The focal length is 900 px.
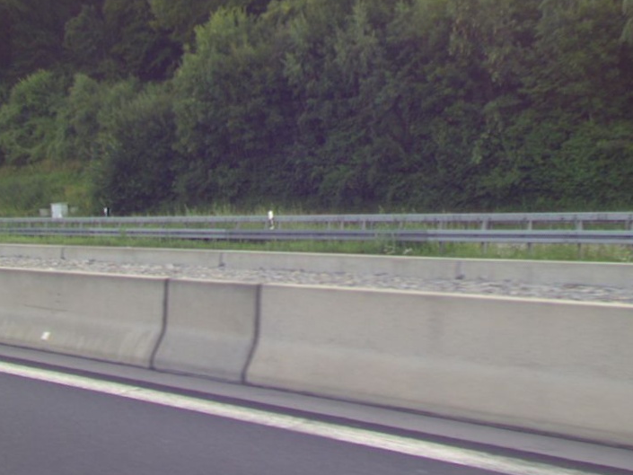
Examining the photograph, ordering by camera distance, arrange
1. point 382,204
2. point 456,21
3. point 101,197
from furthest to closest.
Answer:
point 101,197 → point 382,204 → point 456,21

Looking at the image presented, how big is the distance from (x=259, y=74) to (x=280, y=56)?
73.1 inches

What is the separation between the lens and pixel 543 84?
40.9 m

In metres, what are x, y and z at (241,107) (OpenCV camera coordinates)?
(-4.48, -7.46, 52.37)

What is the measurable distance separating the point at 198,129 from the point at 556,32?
21.8 metres

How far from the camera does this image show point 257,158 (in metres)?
52.2

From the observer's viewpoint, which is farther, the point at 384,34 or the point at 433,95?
the point at 384,34

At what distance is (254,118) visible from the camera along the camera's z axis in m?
49.2

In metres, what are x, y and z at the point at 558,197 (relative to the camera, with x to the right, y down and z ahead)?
(10.95, -1.81, 41.36)

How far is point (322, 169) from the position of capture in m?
48.6

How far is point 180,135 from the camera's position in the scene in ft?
180

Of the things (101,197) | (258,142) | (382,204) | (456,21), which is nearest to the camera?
(456,21)

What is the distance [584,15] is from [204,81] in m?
22.1

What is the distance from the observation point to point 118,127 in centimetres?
6045

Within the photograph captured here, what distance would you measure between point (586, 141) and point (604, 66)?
3248 mm

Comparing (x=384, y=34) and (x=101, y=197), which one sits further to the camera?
(x=101, y=197)

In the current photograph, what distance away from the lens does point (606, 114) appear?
40263 mm

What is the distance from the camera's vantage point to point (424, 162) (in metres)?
45.9

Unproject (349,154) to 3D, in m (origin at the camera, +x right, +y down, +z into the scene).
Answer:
(1.70, -4.27, 47.44)

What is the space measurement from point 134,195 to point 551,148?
29.1 m

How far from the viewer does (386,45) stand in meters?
47.1

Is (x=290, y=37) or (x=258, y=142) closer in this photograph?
(x=290, y=37)

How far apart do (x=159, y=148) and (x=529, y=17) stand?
25545 millimetres
